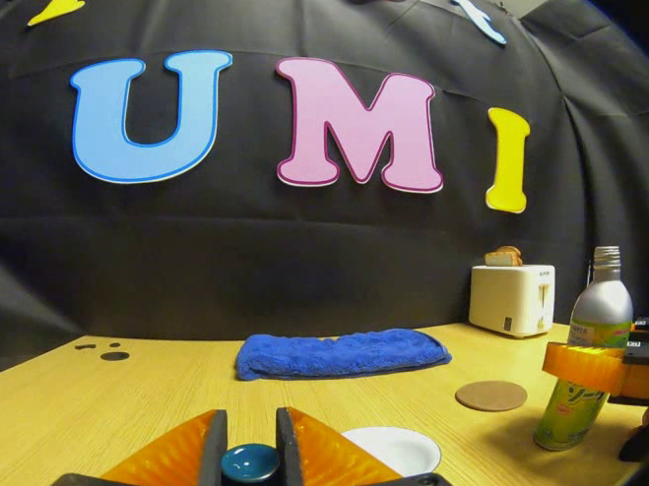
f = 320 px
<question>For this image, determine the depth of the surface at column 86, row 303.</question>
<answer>In camera coordinates, the surface at column 86, row 303 has a depth of 48.6 cm.</answer>
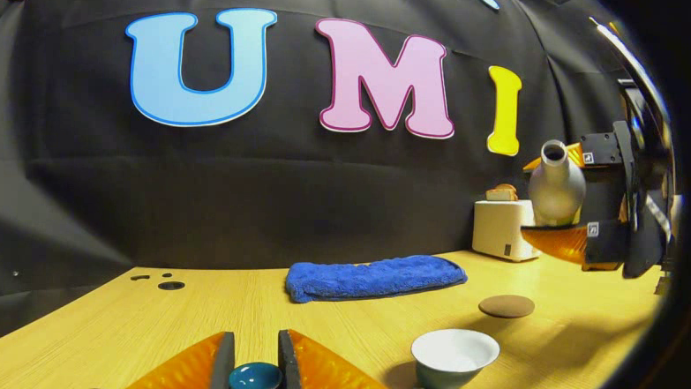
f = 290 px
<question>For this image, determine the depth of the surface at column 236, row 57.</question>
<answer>In camera coordinates, the surface at column 236, row 57 has a depth of 49.6 cm.</answer>
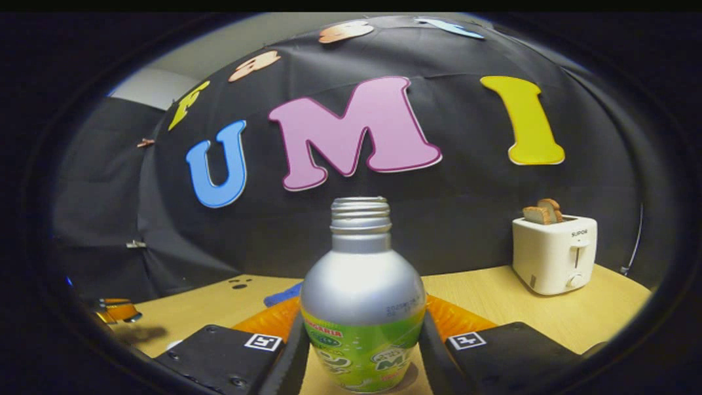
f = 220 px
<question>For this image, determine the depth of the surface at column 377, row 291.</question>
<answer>In camera coordinates, the surface at column 377, row 291 has a depth of 7.8 cm.</answer>
